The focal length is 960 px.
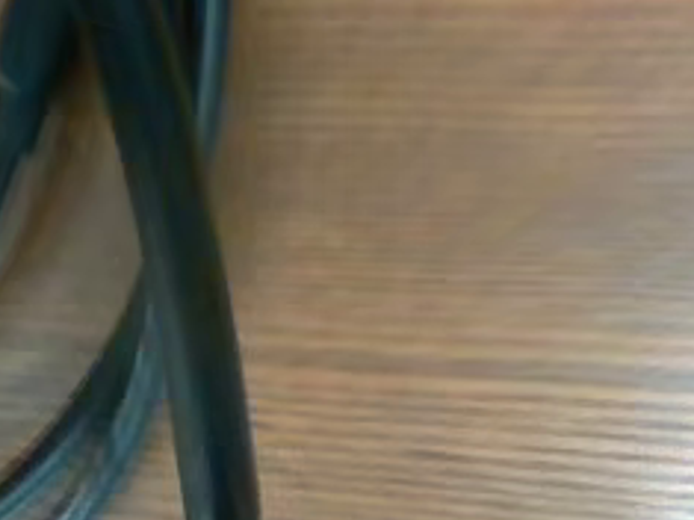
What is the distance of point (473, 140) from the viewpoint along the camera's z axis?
12.4 centimetres

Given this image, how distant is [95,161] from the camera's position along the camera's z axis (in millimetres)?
130

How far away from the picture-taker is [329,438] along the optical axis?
135 millimetres

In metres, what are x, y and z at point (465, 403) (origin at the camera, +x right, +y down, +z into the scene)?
(0.016, 0.020, 0.131)

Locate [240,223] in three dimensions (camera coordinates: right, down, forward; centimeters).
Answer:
(-1.5, -0.5, 12.9)

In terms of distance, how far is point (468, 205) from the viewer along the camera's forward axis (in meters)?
0.126

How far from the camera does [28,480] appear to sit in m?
0.140

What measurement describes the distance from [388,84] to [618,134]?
0.094 ft

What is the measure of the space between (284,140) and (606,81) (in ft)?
0.130

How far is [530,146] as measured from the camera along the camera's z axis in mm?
123

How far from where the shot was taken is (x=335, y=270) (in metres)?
0.129

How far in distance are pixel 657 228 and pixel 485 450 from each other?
3.6 centimetres

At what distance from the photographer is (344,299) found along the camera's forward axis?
5.12 inches

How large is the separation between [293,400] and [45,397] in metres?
0.038
